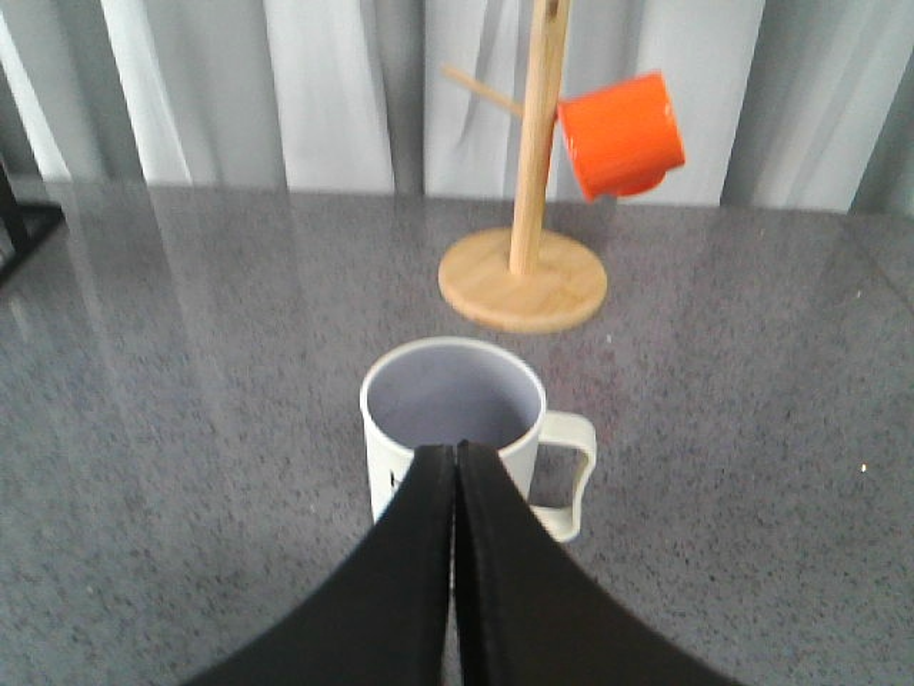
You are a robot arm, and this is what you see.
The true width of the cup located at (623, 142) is 2.7 inches.
